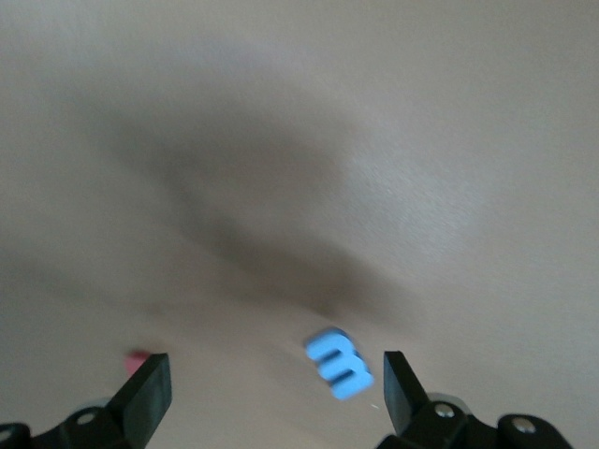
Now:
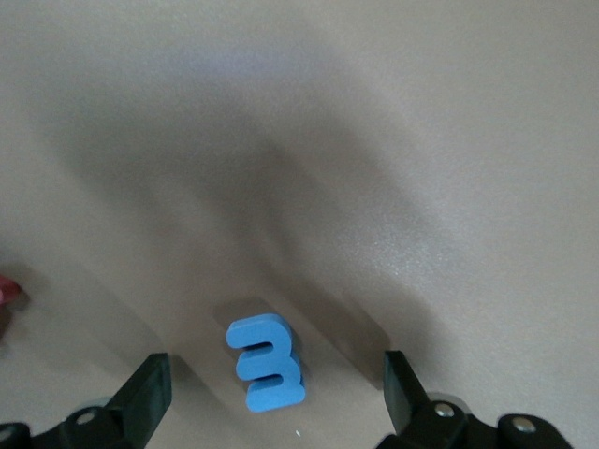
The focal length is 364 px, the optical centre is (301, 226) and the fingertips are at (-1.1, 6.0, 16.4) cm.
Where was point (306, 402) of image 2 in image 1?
[376, 384]
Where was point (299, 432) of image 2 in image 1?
[377, 406]
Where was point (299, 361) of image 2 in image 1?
[363, 357]
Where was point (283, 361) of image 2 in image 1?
[351, 361]
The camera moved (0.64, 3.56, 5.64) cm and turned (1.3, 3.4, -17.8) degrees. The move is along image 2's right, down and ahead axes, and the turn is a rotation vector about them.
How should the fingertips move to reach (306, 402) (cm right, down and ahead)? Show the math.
Match in image 1: (376, 384)
Lens distortion: small
Corrected for the turn = (376, 384) rotated by (-1.3, -3.4, 17.8) degrees = (302, 405)
Shift in x = 302 - 306 = -4 px, too small to triangulate
Depth ≈ 14.7 cm
Right of the camera = (x - centre x) * depth / focal length = (306 - 301) * 14.7 / 364 = 0.2 cm
Down from the camera = (y - centre y) * depth / focal length = (402 - 226) * 14.7 / 364 = 7.1 cm
From the fingertips = (right, down, depth) - fingertips = (0.2, 7.1, 14.7) - (-1.1, 6.0, 16.4) = (1.3, 1.1, -1.7) cm
Is that point where the fingertips would close? maybe
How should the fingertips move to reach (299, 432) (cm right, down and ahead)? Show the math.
Match in image 1: (377, 406)
Lens distortion: small
Corrected for the turn = (377, 406) rotated by (-1.3, -3.4, 17.8) degrees = (296, 427)
Shift in y = 427 - 432 = -5 px, too small to triangulate
Depth ≈ 14.8 cm
Right of the camera = (x - centre x) * depth / focal length = (299 - 301) * 14.8 / 364 = -0.1 cm
Down from the camera = (y - centre y) * depth / focal length = (432 - 226) * 14.8 / 364 = 8.4 cm
From the fingertips = (right, down, depth) - fingertips = (-0.1, 8.4, 14.8) - (-1.1, 6.0, 16.4) = (1.0, 2.4, -1.6) cm
Is that point where the fingertips would close? no
